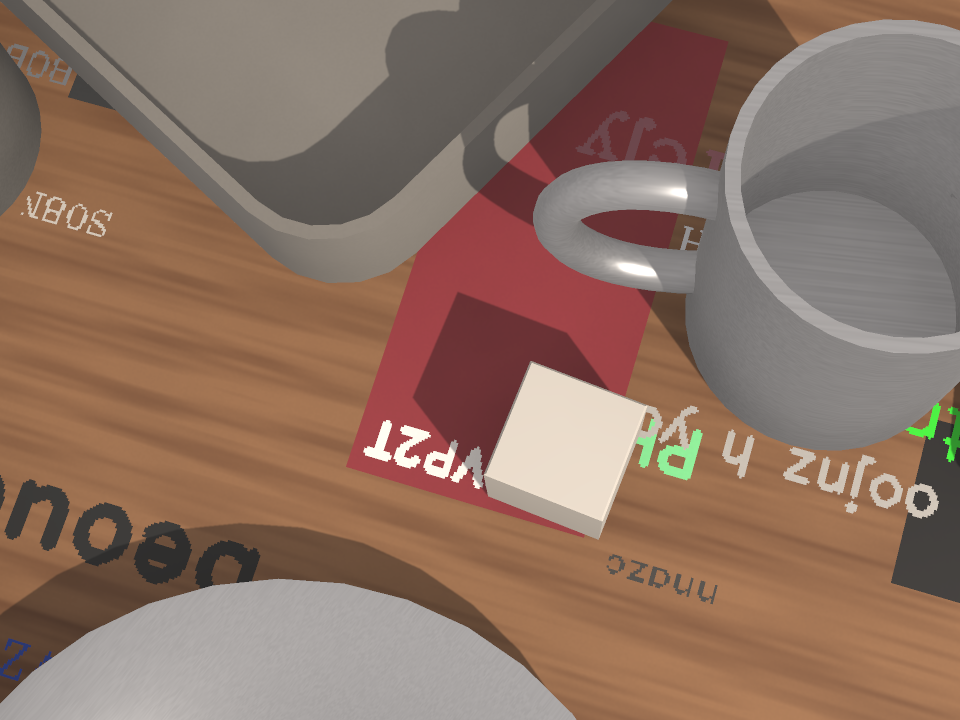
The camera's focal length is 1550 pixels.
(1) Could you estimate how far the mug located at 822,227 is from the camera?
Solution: about 37.4 cm
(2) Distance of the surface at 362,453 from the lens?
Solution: about 36.9 cm
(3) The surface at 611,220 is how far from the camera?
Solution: about 38.1 cm
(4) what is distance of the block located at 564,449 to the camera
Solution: about 33.9 cm
